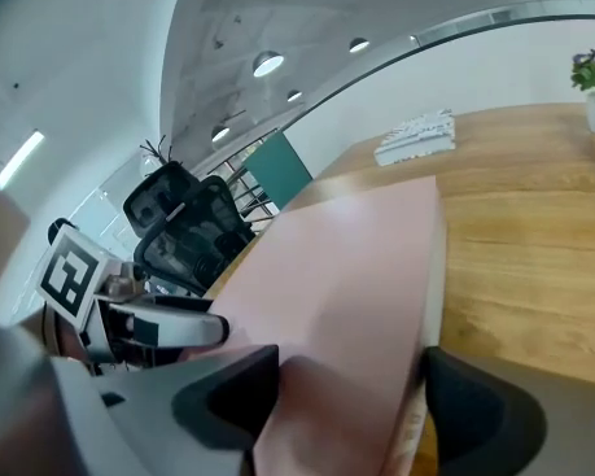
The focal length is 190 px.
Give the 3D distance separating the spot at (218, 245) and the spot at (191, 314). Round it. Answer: Straight line: 0.86 metres.
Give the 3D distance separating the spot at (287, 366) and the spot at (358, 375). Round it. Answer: Straight line: 0.04 metres.
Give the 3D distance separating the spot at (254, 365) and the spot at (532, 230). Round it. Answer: Straight line: 0.24 metres.
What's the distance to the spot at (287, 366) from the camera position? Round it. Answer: The camera is 0.10 metres from the spot at (287, 366).
